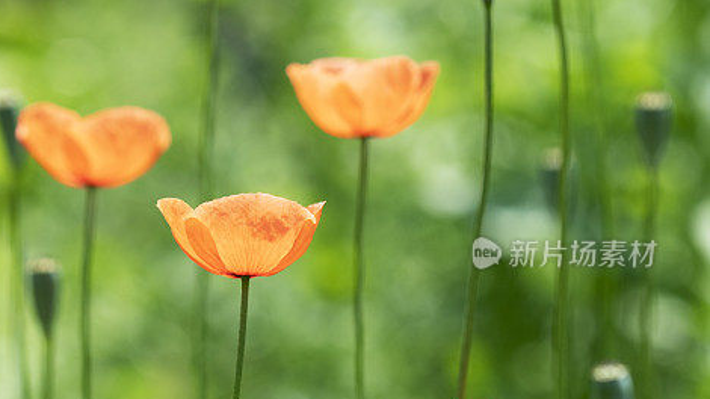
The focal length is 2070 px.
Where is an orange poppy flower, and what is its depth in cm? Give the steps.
Position in the image: (242, 233)
Opposite edges: (171, 230), (314, 233)
Apparent span = sqrt((314 - 171)^2 + (233 - 230)^2) = 143 px
Physical span ≈ 3.9 cm
Depth = focal length * physical span / apparent span = 2070 * 3.9 / 143 = 56.5 cm
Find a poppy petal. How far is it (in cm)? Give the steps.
Position in the image: (123, 144)
Opposite edges: (89, 163), (163, 120)
Apparent span = sqrt((163 - 89)^2 + (163 - 120)^2) = 86 px
Physical span ≈ 2.8 cm
Depth = focal length * physical span / apparent span = 2070 * 2.8 / 86 = 67.4 cm
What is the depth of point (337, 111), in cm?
64.4
